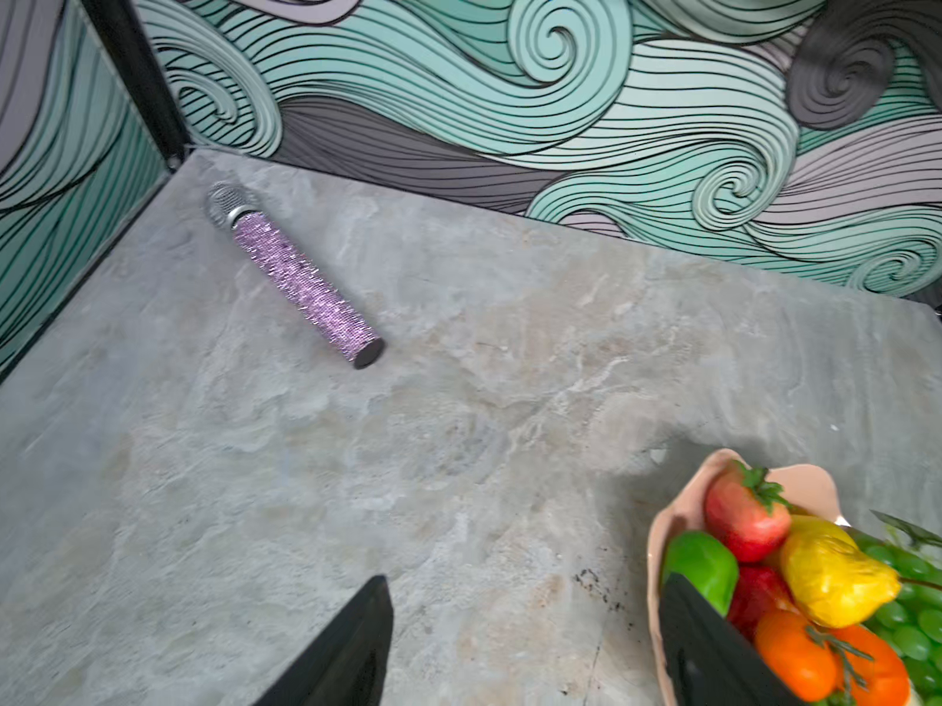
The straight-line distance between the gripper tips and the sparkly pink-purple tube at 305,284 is 14 inches.
